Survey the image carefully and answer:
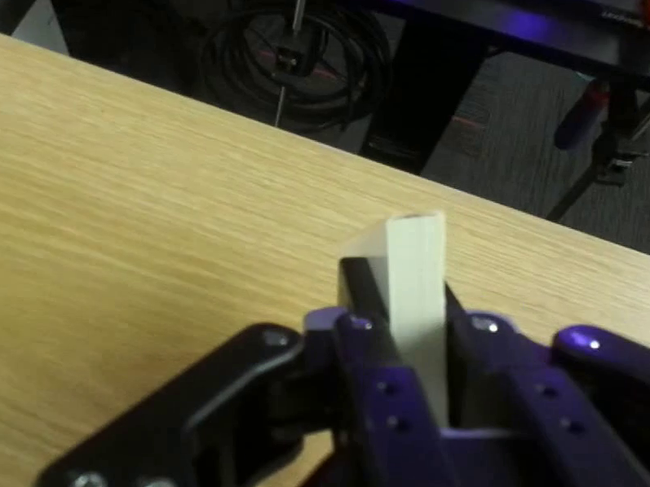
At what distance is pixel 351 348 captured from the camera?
120mm

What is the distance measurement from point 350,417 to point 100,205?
0.202 meters

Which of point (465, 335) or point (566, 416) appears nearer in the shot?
point (566, 416)

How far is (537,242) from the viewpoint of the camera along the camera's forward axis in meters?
0.296

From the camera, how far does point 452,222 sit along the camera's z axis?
0.293 metres

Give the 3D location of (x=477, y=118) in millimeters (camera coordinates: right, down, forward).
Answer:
(328, -272, 1313)

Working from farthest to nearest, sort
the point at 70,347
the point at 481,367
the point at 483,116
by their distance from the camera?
the point at 483,116
the point at 70,347
the point at 481,367

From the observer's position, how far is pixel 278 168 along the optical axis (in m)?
0.289

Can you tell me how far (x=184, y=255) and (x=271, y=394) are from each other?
161 millimetres

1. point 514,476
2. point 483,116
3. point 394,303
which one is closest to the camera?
point 514,476

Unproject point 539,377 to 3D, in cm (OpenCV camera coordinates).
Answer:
(3.6, 2.3, 10.4)

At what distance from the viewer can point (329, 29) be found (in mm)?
439

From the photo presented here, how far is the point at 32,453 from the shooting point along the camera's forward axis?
0.220 m

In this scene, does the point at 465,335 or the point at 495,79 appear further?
the point at 495,79

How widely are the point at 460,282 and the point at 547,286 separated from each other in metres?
0.042

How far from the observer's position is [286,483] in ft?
0.760

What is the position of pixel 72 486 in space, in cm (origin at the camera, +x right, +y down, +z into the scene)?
(-3.5, 3.4, 8.1)

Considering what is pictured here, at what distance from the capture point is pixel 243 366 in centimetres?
11.1

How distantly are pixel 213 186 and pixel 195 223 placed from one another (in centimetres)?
2.1

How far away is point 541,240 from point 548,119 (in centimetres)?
114.0

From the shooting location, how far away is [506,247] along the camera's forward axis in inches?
11.52

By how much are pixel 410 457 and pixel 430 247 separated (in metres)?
0.069

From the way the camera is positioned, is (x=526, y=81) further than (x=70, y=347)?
Yes
